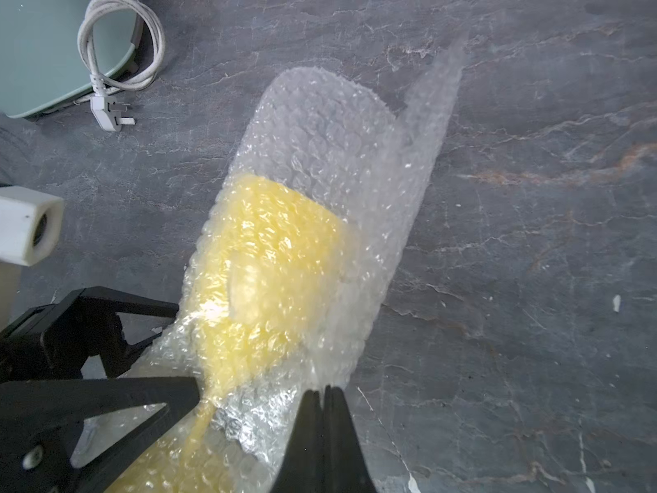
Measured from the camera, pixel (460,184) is 0.20 m away.
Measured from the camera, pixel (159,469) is 0.14 m away.
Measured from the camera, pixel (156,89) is 0.33 m away.
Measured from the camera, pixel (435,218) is 0.20 m away.
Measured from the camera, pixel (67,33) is 0.30 m away.
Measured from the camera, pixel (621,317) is 0.16 m away.
